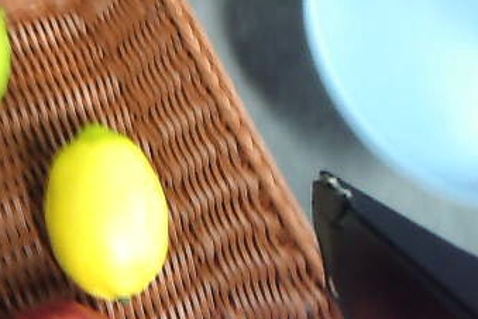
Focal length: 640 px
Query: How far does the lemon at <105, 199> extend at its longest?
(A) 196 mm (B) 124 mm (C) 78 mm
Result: C
